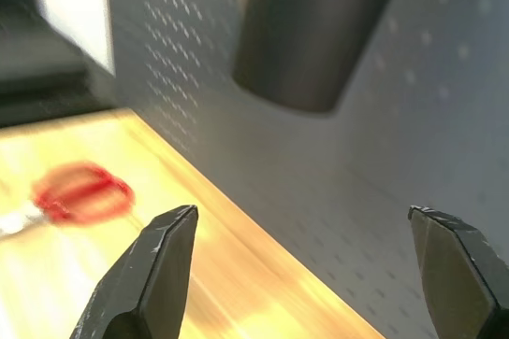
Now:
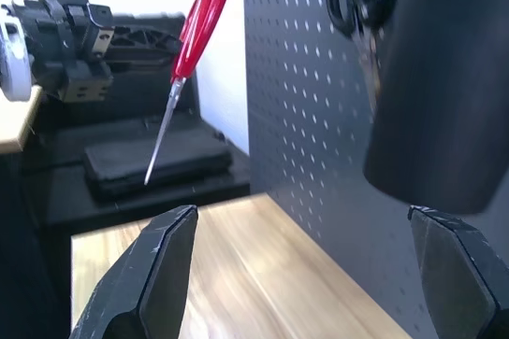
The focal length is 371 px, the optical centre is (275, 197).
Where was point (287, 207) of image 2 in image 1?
[159, 128]
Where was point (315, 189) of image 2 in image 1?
[188, 107]
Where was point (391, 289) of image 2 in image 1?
[260, 200]
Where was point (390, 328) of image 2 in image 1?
[259, 235]
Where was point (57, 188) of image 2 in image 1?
out of view
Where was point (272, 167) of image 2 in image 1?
[141, 84]
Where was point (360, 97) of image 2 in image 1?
[233, 12]
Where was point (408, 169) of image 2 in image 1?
[275, 77]
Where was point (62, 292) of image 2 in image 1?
out of view
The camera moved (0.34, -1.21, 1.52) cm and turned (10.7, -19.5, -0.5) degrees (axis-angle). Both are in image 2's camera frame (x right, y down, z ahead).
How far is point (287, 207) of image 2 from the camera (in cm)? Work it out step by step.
Match in image 1: (159, 128)
Lens distortion: small
Without the rotation = (159, 128) rotated by (-10.7, 19.5, 0.5) degrees = (290, 200)
Disparity in y = 200 - 207 = -7 px, too small to triangulate
Depth by eye ≈ 53.3 cm
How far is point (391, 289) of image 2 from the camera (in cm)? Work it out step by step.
Match in image 1: (260, 200)
Lens distortion: small
Without the rotation = (260, 200) rotated by (-10.7, 19.5, 0.5) degrees = (391, 273)
Disparity in y = 273 - 289 = -16 px
Pixels from centre = 273 - 197 = 76 px
Depth = (focal length · move down - pixels from centre · move ahead) / disparity = (371 · (-1.21) - 76 · 1.52) / (-16) = (-448.91 - 115.52) / (-16) = -564.43 / (-16) = 35.3 cm
